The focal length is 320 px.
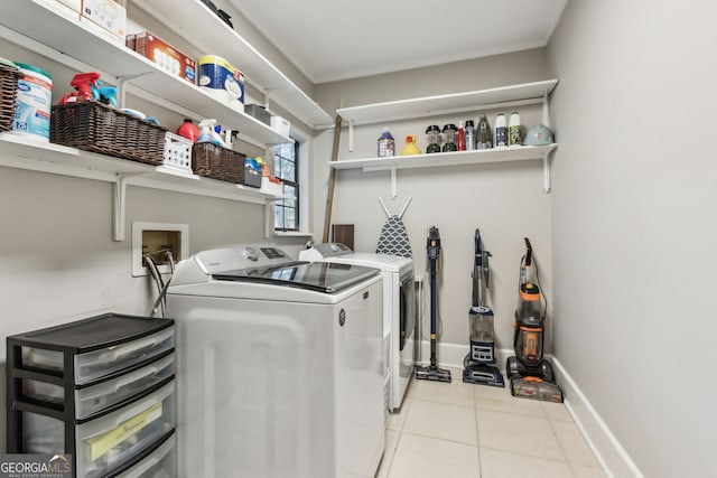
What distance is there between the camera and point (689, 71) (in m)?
1.05

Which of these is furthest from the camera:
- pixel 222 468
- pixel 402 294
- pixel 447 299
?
pixel 447 299

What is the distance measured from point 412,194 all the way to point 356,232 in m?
0.67

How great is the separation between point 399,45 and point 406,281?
79.1 inches

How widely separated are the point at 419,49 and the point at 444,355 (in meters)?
2.77

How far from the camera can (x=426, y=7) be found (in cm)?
230

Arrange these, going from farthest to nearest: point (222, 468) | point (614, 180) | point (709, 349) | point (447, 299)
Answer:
point (447, 299) > point (614, 180) > point (222, 468) > point (709, 349)

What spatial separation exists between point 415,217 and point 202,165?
2033 millimetres

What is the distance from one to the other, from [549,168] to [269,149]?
7.57 ft

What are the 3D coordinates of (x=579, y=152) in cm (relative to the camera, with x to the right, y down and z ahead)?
(140, -54, 204)

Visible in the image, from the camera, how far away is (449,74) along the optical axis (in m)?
3.03

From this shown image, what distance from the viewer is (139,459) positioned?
112 centimetres

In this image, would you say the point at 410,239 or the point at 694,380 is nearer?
the point at 694,380

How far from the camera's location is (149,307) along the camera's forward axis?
1.59 m

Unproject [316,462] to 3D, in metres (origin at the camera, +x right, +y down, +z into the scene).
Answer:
(-0.15, 0.78, 1.13)

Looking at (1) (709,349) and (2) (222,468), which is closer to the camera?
(1) (709,349)

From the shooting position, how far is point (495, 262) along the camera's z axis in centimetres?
289

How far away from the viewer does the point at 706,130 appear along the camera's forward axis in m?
0.98

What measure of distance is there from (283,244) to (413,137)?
1577 millimetres

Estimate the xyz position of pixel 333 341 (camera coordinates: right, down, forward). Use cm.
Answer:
(-9, 36, 111)

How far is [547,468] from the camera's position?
168 cm

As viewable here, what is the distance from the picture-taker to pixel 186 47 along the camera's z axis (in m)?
1.82

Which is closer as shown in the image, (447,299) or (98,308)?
(98,308)
